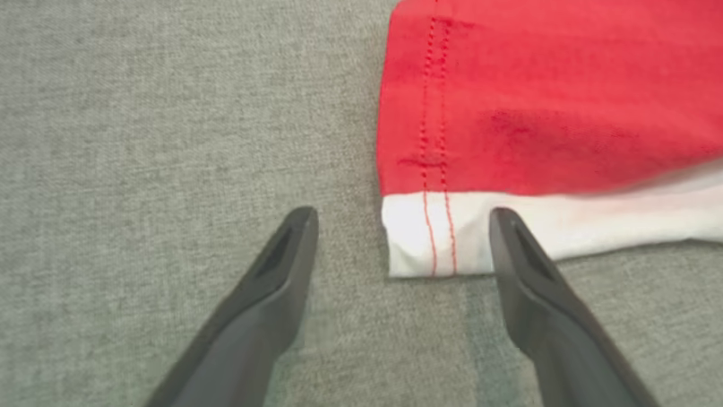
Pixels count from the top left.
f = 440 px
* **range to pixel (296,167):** 120 mm
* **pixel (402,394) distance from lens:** 99 mm
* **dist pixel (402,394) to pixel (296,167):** 63 mm
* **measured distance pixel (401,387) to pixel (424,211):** 42 mm
